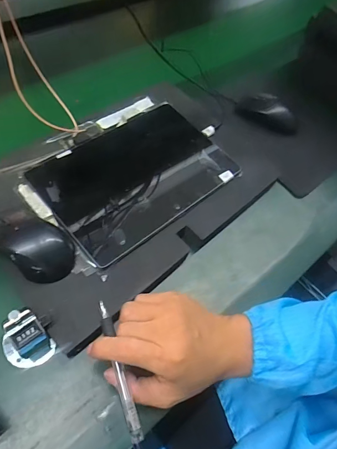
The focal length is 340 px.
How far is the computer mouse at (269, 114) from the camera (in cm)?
63.1
